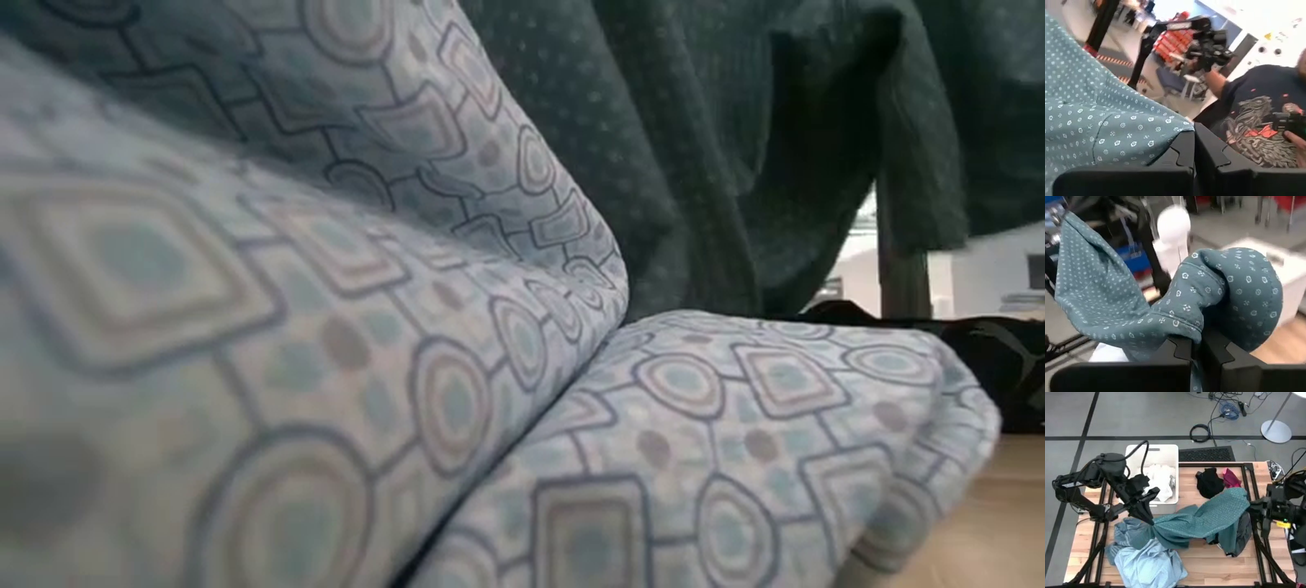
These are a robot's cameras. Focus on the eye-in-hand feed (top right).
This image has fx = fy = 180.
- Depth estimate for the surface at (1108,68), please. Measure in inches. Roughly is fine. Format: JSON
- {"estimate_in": 108}
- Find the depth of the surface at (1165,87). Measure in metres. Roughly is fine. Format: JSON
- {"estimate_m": 2.30}
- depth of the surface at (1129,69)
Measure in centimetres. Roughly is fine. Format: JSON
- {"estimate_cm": 313}
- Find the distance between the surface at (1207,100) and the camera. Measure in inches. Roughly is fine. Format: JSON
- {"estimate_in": 141}
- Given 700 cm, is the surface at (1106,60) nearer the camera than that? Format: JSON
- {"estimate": true}
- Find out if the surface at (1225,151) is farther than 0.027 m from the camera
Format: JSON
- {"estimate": true}
